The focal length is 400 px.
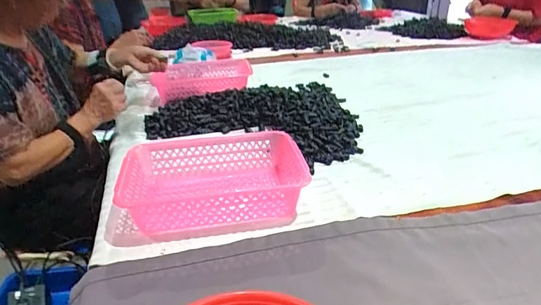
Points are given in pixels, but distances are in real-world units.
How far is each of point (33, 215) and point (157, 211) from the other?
49.3 cm

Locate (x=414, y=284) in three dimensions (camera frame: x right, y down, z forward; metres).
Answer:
(0.193, 0.176, 0.540)

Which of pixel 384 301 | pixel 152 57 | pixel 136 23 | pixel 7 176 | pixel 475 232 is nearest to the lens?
pixel 384 301

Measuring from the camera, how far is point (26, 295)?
2.886 ft

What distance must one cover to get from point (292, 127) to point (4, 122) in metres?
0.598

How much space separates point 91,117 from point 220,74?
19.32 inches

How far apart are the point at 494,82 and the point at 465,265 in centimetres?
92.2

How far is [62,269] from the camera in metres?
0.964

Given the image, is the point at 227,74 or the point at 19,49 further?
the point at 227,74

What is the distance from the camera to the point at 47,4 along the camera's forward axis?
0.877 meters

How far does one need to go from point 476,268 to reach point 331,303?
0.718ft

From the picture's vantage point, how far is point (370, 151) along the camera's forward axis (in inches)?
35.19

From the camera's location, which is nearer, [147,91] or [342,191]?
[342,191]

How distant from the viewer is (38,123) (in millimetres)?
906

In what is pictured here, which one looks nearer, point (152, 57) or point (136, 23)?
point (152, 57)

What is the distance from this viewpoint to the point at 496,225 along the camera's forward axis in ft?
2.121

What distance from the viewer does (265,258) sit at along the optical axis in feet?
1.964

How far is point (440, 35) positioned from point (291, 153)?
5.107ft

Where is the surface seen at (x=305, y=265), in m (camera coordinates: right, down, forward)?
(0.050, 0.161, 0.578)

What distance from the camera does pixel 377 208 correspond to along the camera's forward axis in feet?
2.296

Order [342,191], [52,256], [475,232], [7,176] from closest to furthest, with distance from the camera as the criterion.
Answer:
[475,232], [342,191], [7,176], [52,256]

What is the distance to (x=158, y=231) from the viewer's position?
2.158 ft

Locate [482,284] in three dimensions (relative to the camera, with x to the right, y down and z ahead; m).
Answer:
(0.282, 0.175, 0.536)
